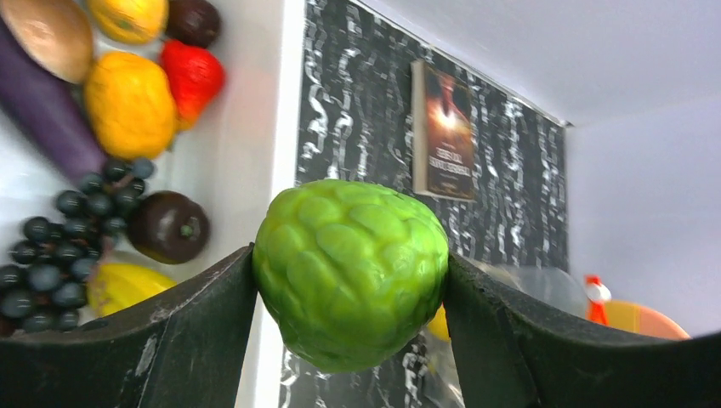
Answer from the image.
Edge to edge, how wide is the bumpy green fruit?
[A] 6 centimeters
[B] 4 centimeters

[A] 6 centimeters

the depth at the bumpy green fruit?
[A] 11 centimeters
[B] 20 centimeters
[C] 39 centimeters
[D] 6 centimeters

[A] 11 centimeters

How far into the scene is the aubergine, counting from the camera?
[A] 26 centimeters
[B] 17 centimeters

[A] 26 centimeters

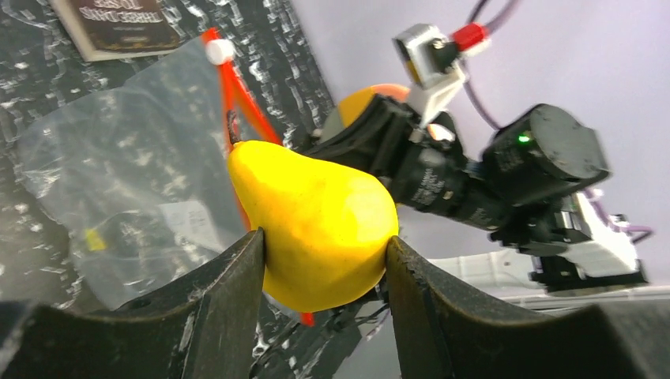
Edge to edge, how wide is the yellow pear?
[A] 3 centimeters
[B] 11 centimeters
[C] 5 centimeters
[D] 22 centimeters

[C] 5 centimeters

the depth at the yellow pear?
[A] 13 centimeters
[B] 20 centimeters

[A] 13 centimeters

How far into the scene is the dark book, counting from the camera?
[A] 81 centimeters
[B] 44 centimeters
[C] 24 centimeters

[B] 44 centimeters

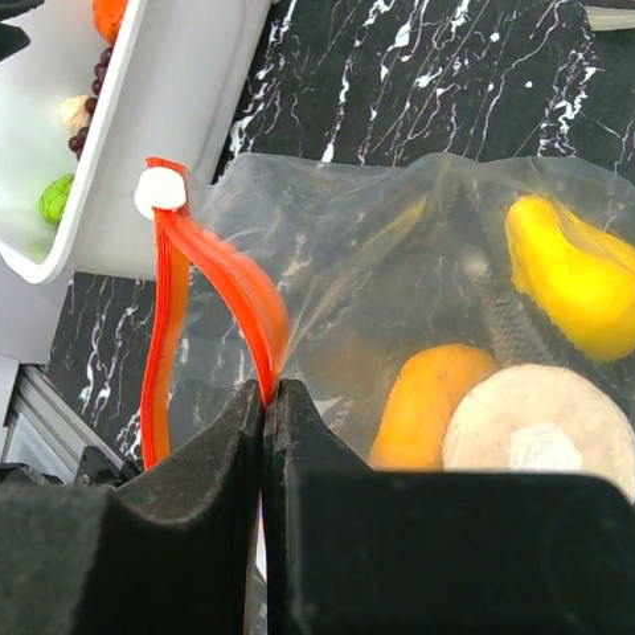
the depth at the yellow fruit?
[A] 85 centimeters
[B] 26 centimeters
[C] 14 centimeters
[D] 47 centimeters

[B] 26 centimeters

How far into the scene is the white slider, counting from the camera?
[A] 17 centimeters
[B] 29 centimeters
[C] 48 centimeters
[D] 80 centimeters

[A] 17 centimeters

